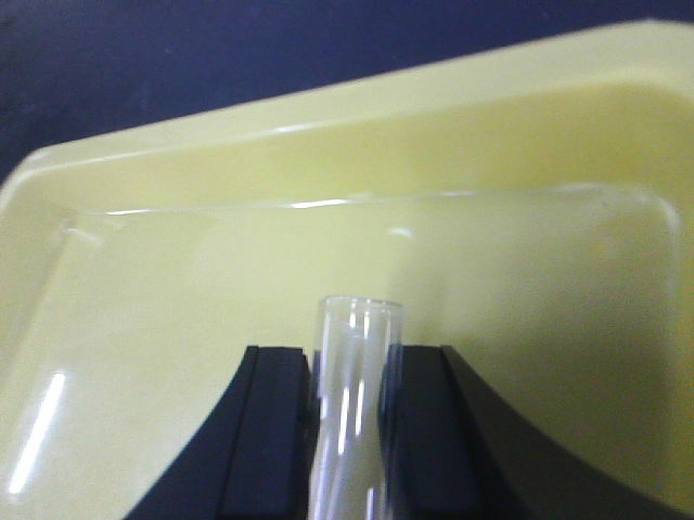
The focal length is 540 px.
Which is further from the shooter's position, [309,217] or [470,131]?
[309,217]

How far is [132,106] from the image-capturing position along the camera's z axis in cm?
31.3

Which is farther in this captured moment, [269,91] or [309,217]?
[269,91]

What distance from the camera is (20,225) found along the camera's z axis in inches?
10.80

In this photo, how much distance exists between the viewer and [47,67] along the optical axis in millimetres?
438

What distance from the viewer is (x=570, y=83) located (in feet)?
0.382

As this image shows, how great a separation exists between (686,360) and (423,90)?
8.6cm

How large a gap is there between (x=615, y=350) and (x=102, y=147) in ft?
0.676

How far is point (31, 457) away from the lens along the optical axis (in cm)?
23.4

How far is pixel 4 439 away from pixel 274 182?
7.32 inches

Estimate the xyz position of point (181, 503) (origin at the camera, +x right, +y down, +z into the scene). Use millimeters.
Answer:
(-21, 32, 67)

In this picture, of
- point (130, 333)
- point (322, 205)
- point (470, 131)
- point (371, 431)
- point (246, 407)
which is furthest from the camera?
point (130, 333)

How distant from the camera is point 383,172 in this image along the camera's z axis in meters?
0.167

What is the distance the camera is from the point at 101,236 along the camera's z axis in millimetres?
271

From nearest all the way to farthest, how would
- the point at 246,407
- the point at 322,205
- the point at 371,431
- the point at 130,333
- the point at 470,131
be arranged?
the point at 246,407 < the point at 371,431 < the point at 470,131 < the point at 322,205 < the point at 130,333

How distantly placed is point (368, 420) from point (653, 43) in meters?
0.096

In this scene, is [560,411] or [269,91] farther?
[269,91]

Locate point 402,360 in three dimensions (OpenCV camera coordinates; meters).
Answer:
(0.011, 0.022, 0.101)

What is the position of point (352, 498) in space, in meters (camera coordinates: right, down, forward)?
(0.001, 0.060, 0.126)

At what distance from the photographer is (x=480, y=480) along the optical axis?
73 millimetres

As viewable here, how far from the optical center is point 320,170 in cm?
17.9

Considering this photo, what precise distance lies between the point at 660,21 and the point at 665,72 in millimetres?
50
